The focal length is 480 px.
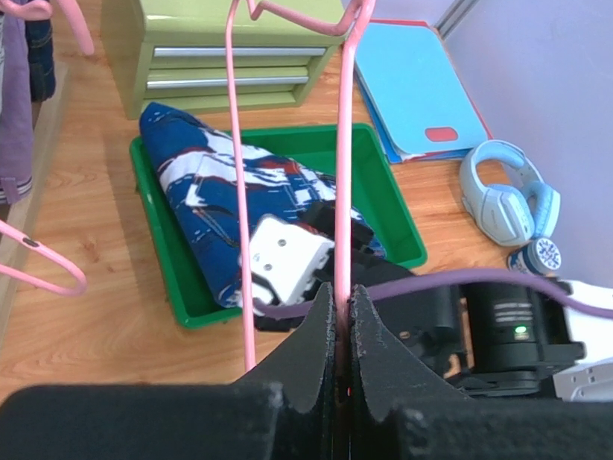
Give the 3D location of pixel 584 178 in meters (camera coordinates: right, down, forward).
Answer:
(0.533, -0.099, 0.881)

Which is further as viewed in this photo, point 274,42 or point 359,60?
point 359,60

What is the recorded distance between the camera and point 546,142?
0.941 metres

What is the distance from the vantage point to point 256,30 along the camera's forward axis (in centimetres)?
60.2

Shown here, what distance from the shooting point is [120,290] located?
0.588 metres

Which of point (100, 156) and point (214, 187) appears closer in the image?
point (214, 187)

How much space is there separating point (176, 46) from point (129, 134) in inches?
6.02

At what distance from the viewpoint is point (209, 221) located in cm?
53.1

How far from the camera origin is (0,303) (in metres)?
0.492

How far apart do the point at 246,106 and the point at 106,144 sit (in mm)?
217

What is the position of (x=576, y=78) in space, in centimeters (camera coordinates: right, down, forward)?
(50.9, -28.6, 86.8)

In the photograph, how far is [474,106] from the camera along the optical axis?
1.082 metres

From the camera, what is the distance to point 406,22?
40.58 inches

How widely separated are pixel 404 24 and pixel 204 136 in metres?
0.640

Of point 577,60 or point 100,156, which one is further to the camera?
point 577,60

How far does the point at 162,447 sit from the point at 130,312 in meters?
0.590

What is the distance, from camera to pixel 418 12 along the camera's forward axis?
104.7cm
